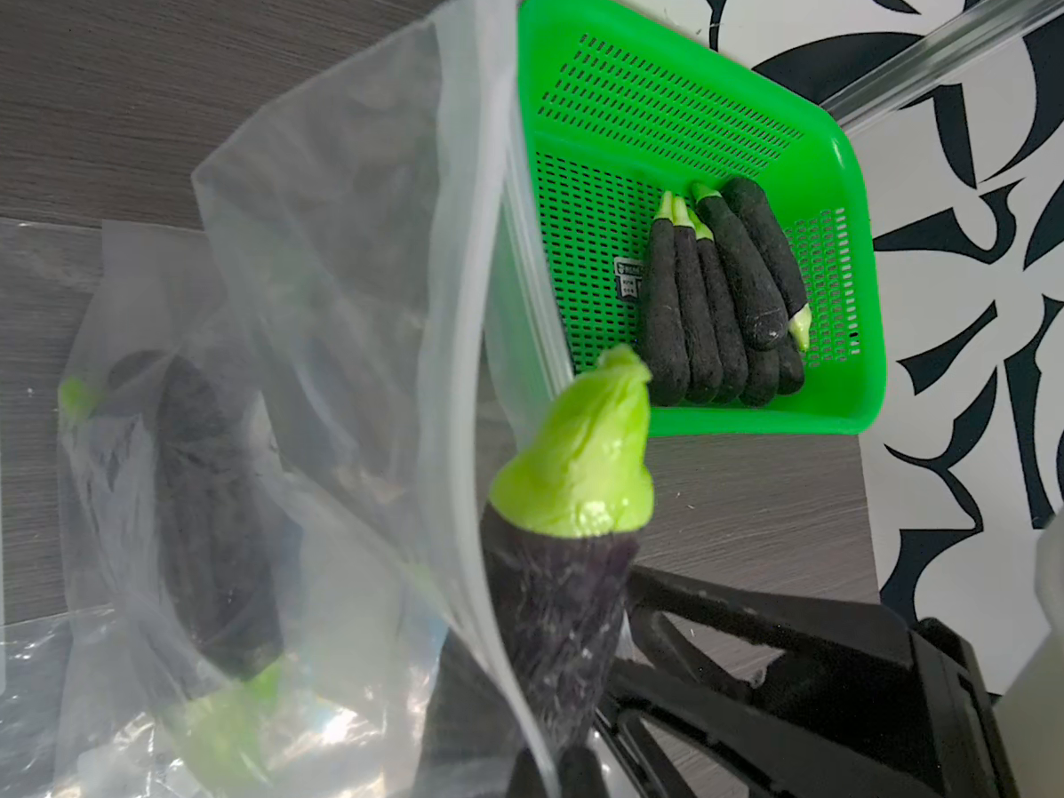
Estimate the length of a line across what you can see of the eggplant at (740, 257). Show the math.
Real span ≈ 13.7 cm
Edges: (716, 190), (774, 348)
Span in pixels = √((774 − 716)² + (348 − 190)²) = 168 px
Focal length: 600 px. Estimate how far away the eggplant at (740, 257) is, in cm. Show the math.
Depth = focal length × real span / span in pixels = 600 × 13.7 / 168 = 48.9 cm
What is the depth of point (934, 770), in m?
0.127
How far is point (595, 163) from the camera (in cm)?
47.7
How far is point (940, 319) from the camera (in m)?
0.649
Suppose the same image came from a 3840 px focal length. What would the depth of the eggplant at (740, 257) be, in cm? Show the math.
Depth = focal length × real span / span in pixels = 3840 × 13.7 / 168 = 313.1 cm
